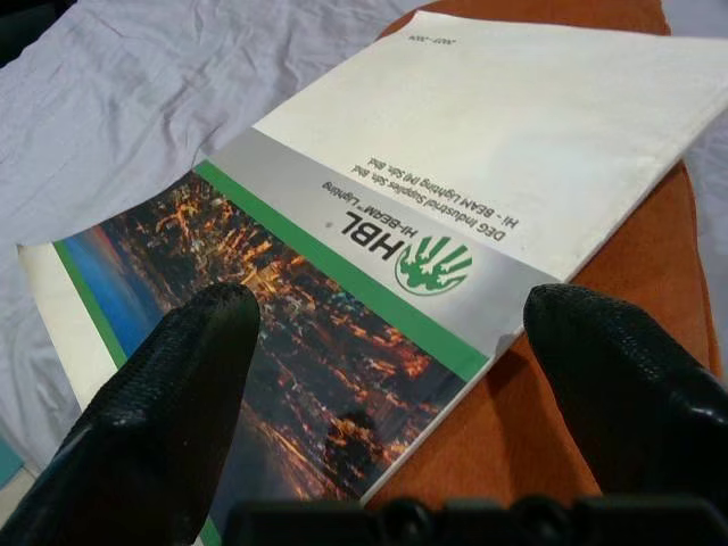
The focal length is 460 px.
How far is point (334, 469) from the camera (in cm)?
12.6
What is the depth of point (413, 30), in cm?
27.2
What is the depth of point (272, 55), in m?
0.49
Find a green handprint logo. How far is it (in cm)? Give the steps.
Position in the image: (423, 275)
Edges: (395, 266), (469, 266)
Size in pixels = 469 − 395 = 74 px
Real size ≈ 2.6 cm
Distance from the camera = focal length × real size / size in pixels = 460 × 2.6 / 74 = 16.2 cm
